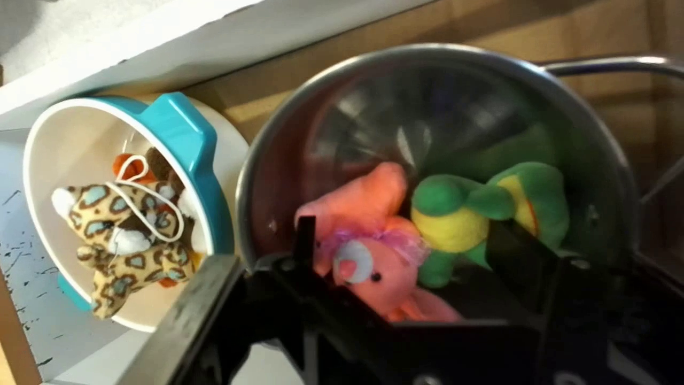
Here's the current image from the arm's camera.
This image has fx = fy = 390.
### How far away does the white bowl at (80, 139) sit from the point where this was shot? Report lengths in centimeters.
23.0 cm.

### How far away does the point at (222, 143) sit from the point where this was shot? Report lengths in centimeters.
20.0 cm.

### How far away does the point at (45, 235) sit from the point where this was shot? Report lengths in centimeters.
23.3 cm.

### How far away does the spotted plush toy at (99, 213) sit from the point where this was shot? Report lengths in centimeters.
18.3 cm.

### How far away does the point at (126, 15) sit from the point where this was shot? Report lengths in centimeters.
87.1 cm.

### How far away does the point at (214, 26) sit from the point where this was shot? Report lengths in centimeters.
13.8 cm.

